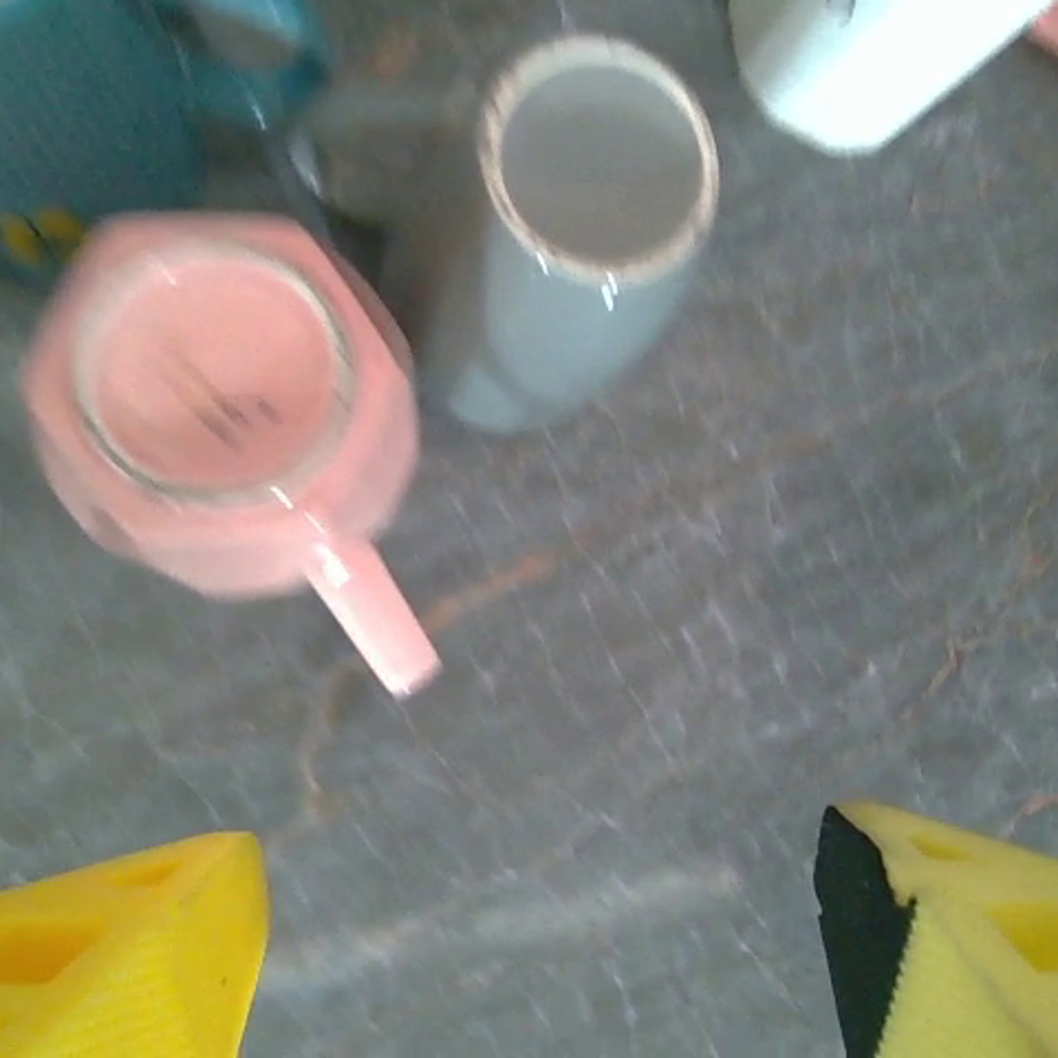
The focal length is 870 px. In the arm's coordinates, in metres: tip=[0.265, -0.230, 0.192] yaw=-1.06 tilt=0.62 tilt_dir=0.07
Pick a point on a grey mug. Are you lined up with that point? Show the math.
Grey mug: pixel (571, 223)
Where the gripper would land, going straight down: (378, 703)
Error right in the picture ≈ 0.030 m
Error up in the picture ≈ 0.106 m
Picture right, in the arm's axes = (cos(yaw), sin(yaw)) = (cos(-1.06), sin(-1.06)) = (0.489, -0.872)
Picture up, in the arm's axes = (-sin(yaw), cos(yaw)) = (0.872, 0.489)
Move = error right · picture right + error up · picture up = 0.030 · (0.489, -0.872) + 0.106 · (0.872, 0.489) = (0.107, 0.026) m
New position = tip + move = (0.265, -0.230) + (0.107, 0.026) = (0.372, -0.204) m
Length of the move = √(0.107² + 0.026²) = 0.110 m
Lined up (within 0.02 m)? 0.110 ≥ 0.02, so no
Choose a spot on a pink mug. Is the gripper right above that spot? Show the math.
Pink mug: pixel (219, 408)
Where the gripper would land, going straight down: (378, 703)
Error right in the picture ≈ -0.038 m
Error up in the picture ≈ 0.063 m
Picture right, in the arm's axes = (cos(yaw), sin(yaw)) = (cos(-1.06), sin(-1.06)) = (0.489, -0.872)
Picture up, in the arm's axes = (-sin(yaw), cos(yaw)) = (0.872, 0.489)
Move = error right · picture right + error up · picture up = -0.038 · (0.489, -0.872) + 0.063 · (0.872, 0.489) = (0.036, 0.064) m
New position = tip + move = (0.265, -0.230) + (0.036, 0.064) = (0.301, -0.166) m
Length of the move = √(0.036² + 0.064²) = 0.073 m
Lined up (within 0.02 m)? 0.073 ≥ 0.02, so no
